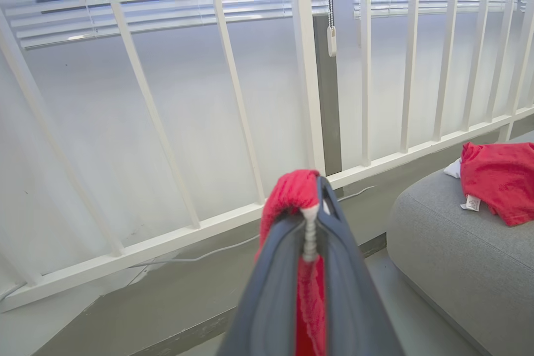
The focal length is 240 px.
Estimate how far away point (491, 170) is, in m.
0.469
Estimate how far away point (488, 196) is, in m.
0.458
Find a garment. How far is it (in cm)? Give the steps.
Position in the image: (515, 180)
Opposite edges: (518, 143), (518, 225)
Apparent size = 225 - 143 = 82 px
Actual size ~ 15.5 cm
Depth = focal length * actual size / apparent size = 240 * 15.5 / 82 = 45.4 cm
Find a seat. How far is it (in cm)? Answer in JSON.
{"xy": [480, 258], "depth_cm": 43.8}
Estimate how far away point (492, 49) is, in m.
1.110
